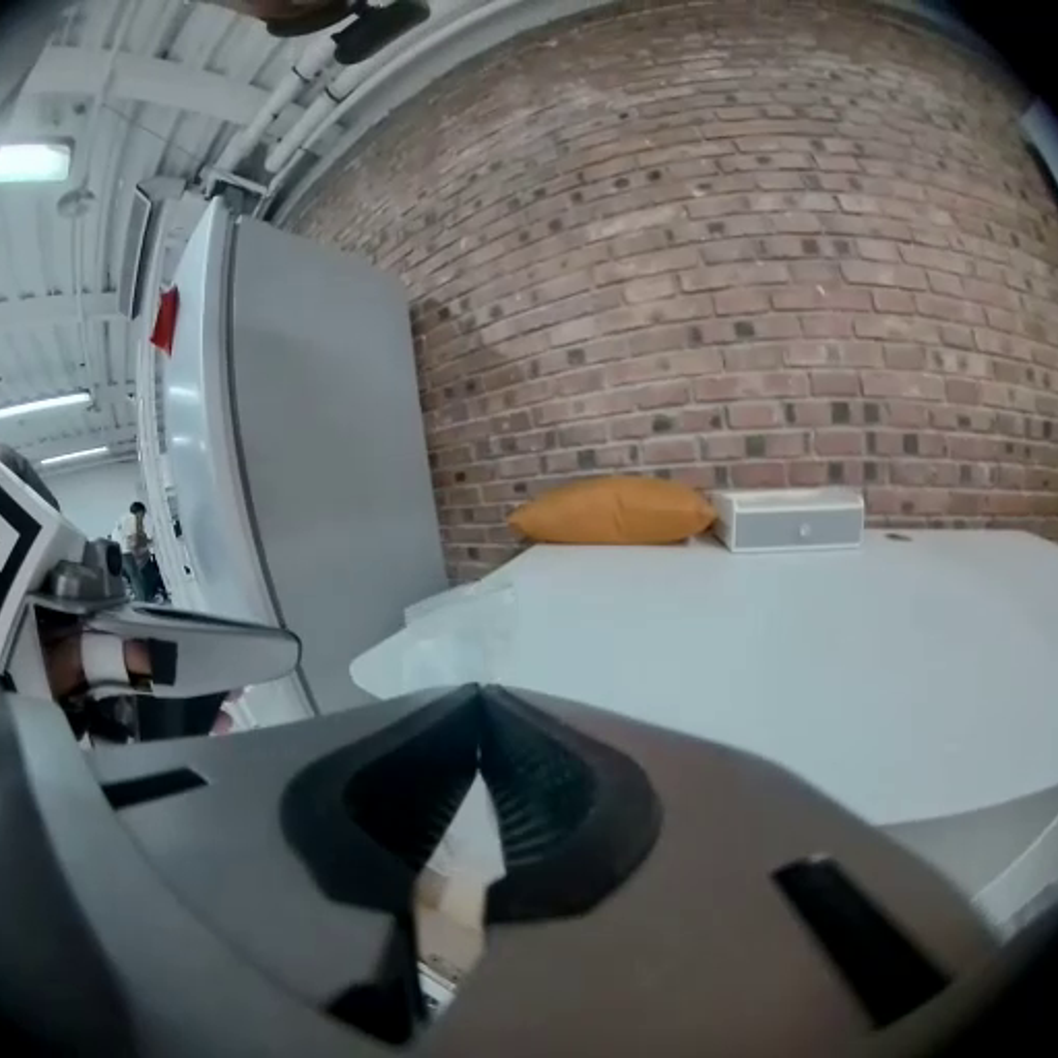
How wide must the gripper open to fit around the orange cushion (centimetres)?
11.9 cm
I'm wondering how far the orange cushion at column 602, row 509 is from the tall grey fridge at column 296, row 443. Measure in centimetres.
58.0 cm
